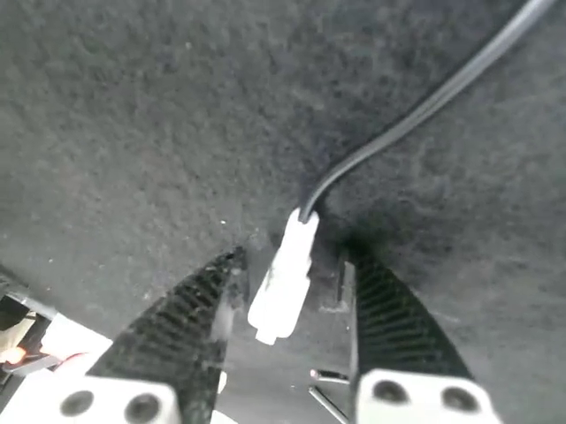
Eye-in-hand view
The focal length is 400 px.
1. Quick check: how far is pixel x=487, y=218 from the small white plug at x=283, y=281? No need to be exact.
~5 cm
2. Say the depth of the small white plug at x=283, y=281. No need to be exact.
~11 cm
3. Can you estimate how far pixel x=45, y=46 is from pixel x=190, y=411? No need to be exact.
~9 cm
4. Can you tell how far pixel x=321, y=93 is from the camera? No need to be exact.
~8 cm
